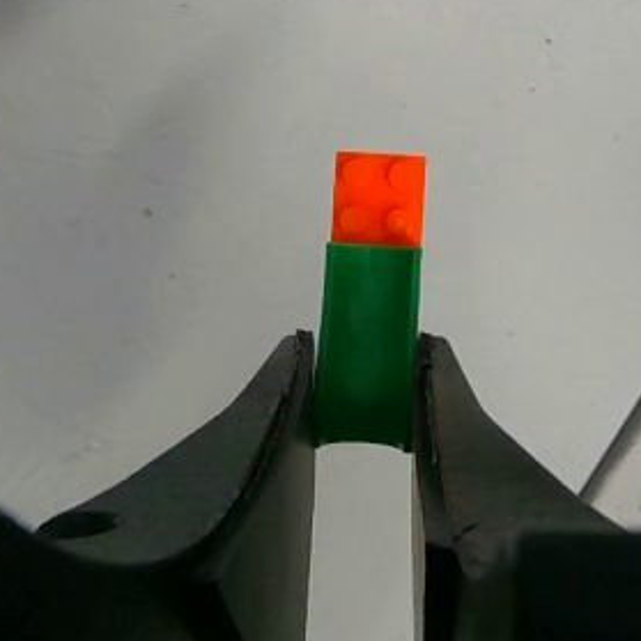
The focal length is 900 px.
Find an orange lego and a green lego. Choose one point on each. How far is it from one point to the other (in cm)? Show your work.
Orange lego: at (380, 198), depth ≈ 15.5 cm
Green lego: at (366, 292), depth ≈ 14.7 cm
Difference in the image plane ≈ 1.6 cm
Depth difference = 15.5 - 14.7 = 0.8 cm
Distance = sqrt(difference in the image plane^2 + depth difference^2) = sqrt(1.6^2 + 0.8^2) = 1.8 cm
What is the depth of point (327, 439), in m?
0.14
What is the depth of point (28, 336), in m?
0.26
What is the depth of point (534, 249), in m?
0.41
